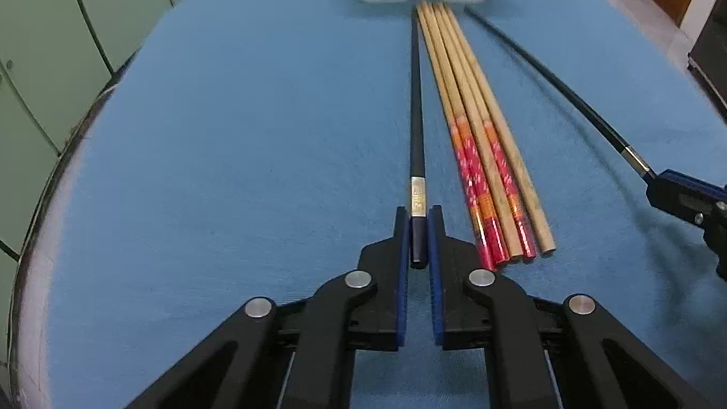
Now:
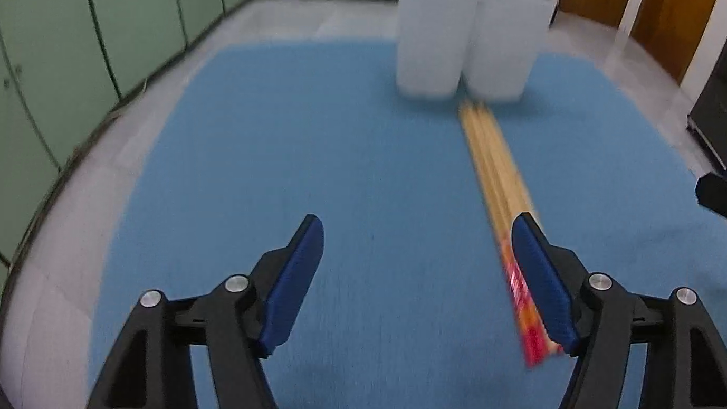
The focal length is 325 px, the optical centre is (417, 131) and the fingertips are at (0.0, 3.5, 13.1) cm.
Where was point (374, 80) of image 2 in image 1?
out of view
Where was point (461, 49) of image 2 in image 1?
out of view
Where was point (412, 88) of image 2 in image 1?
out of view
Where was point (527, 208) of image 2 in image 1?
[482, 92]
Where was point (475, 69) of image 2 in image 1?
out of view
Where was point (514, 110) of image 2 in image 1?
[479, 12]
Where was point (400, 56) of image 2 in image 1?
out of view
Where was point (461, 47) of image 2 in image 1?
out of view
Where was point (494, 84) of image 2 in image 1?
out of view
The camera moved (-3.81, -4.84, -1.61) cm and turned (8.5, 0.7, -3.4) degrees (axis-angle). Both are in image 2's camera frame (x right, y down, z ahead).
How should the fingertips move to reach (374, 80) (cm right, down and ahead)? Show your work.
Match in image 1: out of view, so can't triangulate
Depth by eye ~ 34.0 cm
Right of the camera ~ -4.6 cm
Down from the camera ~ -5.5 cm
Offset = (right, down, depth) - fingertips = (-4.6, -5.5, 34.0) - (0.0, 3.5, 13.1) = (-4.6, -9.0, 20.9) cm
Between the fingers? no
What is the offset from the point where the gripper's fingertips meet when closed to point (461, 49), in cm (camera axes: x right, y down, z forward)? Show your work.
Match in image 1: out of view, so can't triangulate
Depth by eye ~ 29.8 cm
Right of the camera ~ 4.2 cm
Down from the camera ~ -7.8 cm
Offset = (right, down, depth) - fingertips = (4.2, -7.8, 29.8) - (0.0, 3.5, 13.1) = (4.2, -11.3, 16.7) cm
Between the fingers? no
